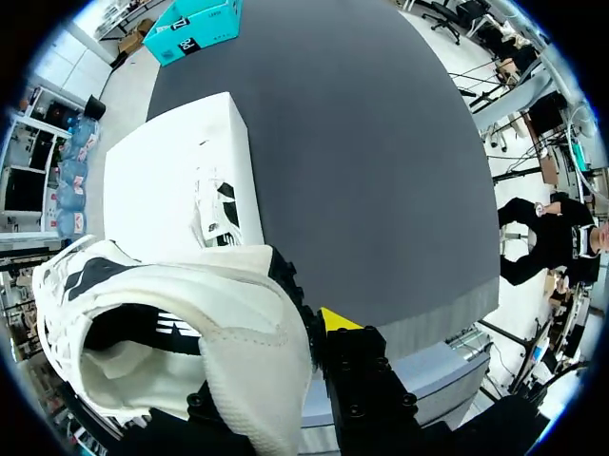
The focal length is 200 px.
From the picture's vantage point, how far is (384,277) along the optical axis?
394mm

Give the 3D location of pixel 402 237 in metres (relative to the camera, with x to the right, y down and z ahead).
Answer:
(0.212, 0.008, 0.393)

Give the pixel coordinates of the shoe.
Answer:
(172, 324)

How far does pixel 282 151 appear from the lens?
388mm

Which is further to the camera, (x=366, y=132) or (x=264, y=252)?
(x=366, y=132)

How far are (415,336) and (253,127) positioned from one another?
2.051 ft

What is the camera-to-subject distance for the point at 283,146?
1.273 ft

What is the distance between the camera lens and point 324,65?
384mm

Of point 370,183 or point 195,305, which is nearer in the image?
point 195,305

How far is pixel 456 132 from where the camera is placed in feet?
1.28

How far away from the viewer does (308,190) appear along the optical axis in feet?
1.28

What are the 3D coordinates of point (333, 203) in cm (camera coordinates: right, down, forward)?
(6.0, -5.8, 39.1)

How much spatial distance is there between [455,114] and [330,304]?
0.64m

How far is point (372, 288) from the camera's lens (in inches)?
15.51

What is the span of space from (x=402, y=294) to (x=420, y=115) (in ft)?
1.48

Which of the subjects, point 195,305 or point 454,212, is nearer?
point 195,305

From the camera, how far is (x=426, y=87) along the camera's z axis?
1.269ft

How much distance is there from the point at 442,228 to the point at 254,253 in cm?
45.7
